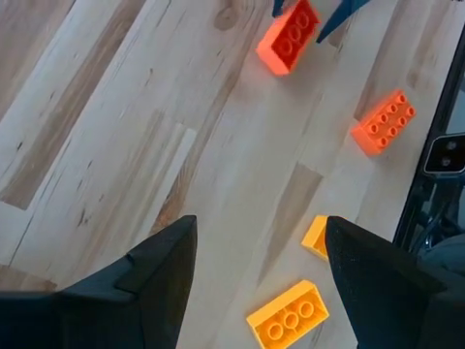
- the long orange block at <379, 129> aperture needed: 3.5 cm
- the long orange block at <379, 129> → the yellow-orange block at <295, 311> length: 18.7 cm
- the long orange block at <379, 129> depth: 30.3 cm
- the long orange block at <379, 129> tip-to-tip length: 6.7 cm
